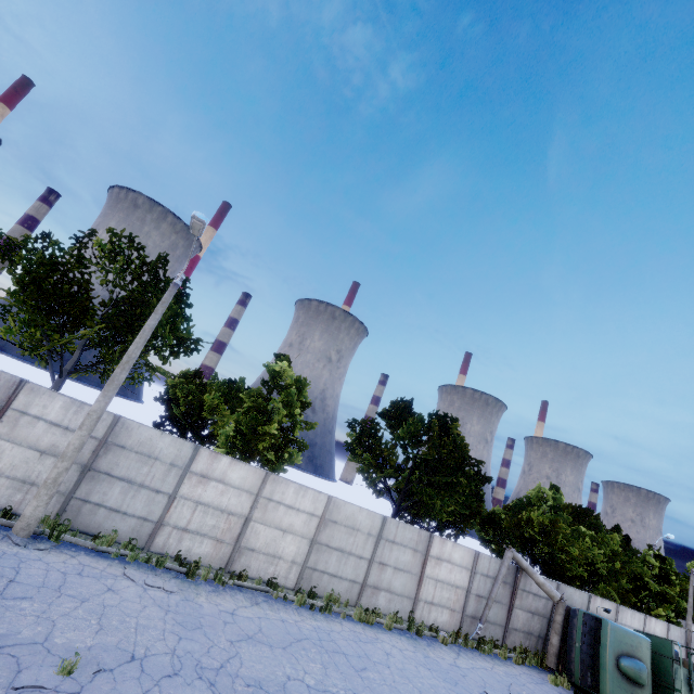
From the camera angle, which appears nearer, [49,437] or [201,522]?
[49,437]

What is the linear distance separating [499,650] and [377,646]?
8.36 metres

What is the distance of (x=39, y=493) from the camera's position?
9.88m

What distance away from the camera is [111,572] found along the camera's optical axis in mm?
9859

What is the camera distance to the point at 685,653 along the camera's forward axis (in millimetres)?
23188

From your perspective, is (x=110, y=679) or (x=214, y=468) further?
(x=214, y=468)

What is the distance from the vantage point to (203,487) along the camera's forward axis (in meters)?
12.9

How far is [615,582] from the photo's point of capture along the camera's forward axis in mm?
22875

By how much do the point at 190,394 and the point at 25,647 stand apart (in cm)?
1127

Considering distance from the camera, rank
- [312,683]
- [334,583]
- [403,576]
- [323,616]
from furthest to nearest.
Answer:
[403,576], [334,583], [323,616], [312,683]

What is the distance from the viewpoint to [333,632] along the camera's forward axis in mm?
11680

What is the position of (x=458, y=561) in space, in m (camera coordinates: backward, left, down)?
(-16.98, -5.44, 10.48)

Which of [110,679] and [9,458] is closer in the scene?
[110,679]

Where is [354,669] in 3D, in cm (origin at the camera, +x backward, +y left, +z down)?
(-1004, -20, 933)

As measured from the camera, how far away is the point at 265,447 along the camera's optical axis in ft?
48.6

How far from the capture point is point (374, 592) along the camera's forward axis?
15.0m

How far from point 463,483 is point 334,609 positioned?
9483 millimetres

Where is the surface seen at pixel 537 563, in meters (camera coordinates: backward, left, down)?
(-22.36, -12.26, 13.94)

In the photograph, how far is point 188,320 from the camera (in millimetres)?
17812

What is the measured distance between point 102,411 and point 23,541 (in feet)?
12.4

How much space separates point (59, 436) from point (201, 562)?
20.9 ft

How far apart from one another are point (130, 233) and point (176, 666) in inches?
599

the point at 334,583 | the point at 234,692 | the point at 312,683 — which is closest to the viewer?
the point at 234,692
